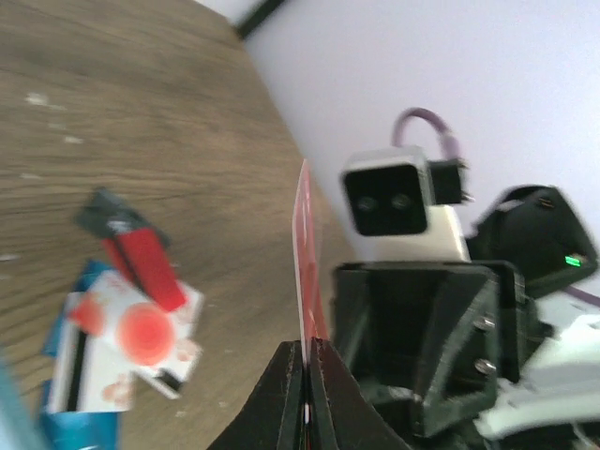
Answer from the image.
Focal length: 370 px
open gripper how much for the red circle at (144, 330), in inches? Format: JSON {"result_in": 2.0}
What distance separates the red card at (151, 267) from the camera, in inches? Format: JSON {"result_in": 13.7}
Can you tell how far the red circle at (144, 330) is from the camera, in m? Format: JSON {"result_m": 0.313}
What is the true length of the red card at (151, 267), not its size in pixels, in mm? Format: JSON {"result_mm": 82}
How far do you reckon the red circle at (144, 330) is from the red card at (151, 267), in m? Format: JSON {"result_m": 0.062}
